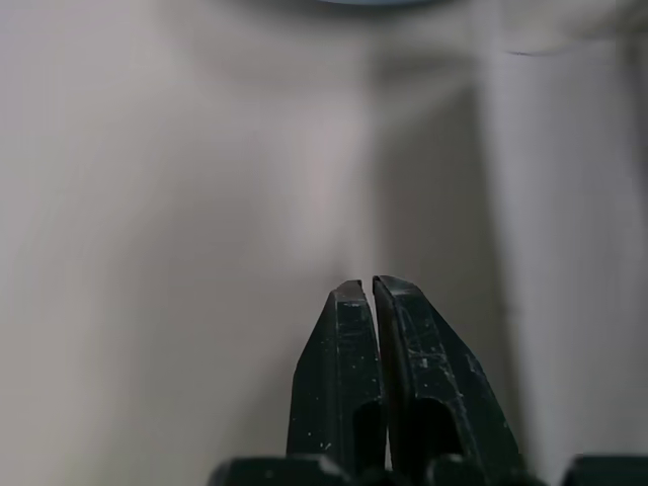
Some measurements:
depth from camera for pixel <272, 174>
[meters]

0.16 meters.

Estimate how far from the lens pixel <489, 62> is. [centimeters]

14 centimeters.

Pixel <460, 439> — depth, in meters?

0.06 meters.

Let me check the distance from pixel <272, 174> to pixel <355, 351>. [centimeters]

10 centimeters.

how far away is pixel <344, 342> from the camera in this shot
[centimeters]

7 centimeters.

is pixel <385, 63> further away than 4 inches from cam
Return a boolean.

True

